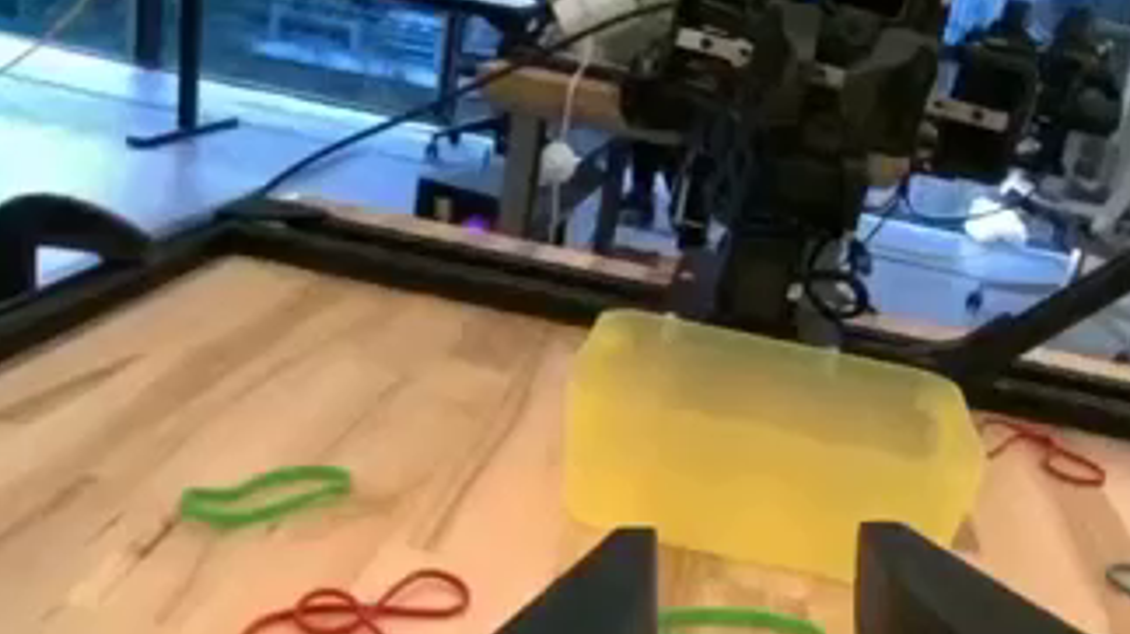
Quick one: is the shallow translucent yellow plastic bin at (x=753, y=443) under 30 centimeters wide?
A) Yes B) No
A)

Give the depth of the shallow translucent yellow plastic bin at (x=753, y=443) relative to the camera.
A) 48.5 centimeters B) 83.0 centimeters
A)

